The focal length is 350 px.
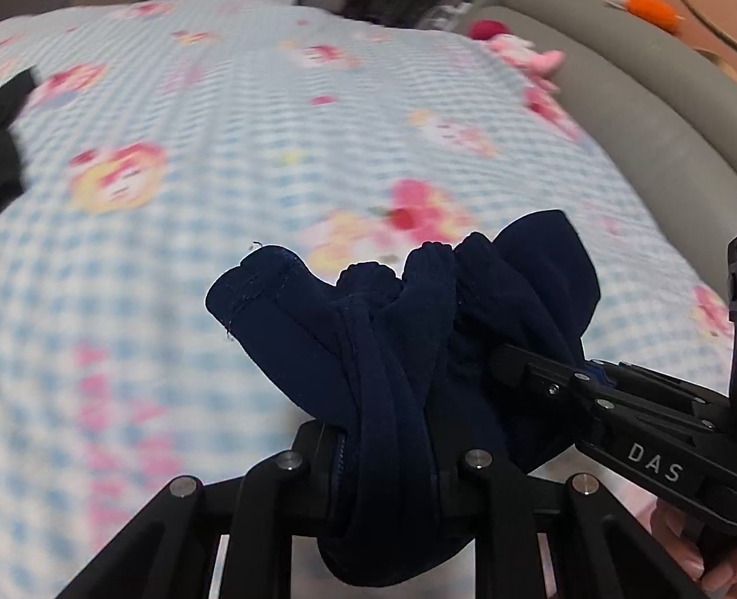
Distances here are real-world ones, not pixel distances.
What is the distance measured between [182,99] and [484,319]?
497 millimetres

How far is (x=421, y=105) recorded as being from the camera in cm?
60.2

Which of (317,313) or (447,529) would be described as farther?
(317,313)

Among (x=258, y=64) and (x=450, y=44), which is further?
(x=450, y=44)

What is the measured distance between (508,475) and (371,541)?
0.133 ft

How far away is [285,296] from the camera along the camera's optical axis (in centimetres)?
11.7

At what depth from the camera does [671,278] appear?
1.351 feet

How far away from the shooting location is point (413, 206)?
0.387m

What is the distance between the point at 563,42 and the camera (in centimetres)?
76.6

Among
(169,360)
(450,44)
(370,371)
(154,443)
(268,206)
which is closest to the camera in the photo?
(370,371)

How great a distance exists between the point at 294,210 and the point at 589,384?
0.295 metres

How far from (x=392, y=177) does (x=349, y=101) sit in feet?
0.673

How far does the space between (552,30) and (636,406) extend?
1.277 meters

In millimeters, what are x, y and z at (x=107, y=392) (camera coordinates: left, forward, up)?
(168, 177, -59)

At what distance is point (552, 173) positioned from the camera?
1.806 ft

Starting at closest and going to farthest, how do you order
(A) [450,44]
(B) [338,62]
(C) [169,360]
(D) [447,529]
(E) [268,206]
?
1. (D) [447,529]
2. (C) [169,360]
3. (E) [268,206]
4. (B) [338,62]
5. (A) [450,44]

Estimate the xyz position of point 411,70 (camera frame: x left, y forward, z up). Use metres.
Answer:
(-0.097, 0.698, 0.531)

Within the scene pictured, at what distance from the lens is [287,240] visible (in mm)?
306

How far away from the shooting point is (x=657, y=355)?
0.315 m

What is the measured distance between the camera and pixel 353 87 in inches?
21.92

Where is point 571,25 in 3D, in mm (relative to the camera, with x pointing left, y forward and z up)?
(-643, 739, 885)

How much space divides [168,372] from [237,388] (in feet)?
0.160

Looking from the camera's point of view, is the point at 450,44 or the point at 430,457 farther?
the point at 450,44
